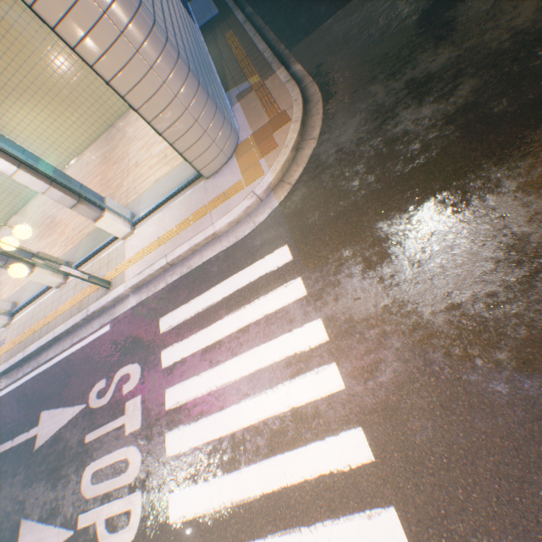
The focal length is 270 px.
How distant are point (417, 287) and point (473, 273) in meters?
0.64

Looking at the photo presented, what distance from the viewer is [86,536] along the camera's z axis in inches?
179

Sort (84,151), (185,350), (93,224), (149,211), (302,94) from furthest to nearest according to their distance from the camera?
(84,151)
(93,224)
(149,211)
(302,94)
(185,350)

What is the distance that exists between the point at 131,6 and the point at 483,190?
5918mm

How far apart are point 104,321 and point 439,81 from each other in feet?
28.2

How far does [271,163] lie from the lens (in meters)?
5.65

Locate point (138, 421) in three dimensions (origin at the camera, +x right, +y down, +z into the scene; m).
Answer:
(-2.43, 2.76, 4.98)

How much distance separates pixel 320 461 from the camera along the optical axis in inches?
131

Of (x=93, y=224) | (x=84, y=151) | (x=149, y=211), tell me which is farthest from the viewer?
(x=84, y=151)

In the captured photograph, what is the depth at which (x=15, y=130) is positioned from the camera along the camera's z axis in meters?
11.0

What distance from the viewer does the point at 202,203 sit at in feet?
20.6

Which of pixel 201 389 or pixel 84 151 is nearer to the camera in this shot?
pixel 201 389

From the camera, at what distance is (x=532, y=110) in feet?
12.3

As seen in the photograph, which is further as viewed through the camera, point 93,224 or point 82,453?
point 93,224

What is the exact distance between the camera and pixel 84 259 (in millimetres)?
7961

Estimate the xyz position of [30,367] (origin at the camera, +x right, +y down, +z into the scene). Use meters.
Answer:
(-6.75, 2.72, 7.60)

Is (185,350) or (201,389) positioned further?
(185,350)

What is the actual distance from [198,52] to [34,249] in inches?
372

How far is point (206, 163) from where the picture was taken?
244 inches

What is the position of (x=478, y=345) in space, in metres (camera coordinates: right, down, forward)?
(2.32, 0.83, 3.04)

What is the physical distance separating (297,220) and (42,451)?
24.4 ft

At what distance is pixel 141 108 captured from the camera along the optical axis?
16.4 feet

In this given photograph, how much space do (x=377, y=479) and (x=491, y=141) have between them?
15.3 feet
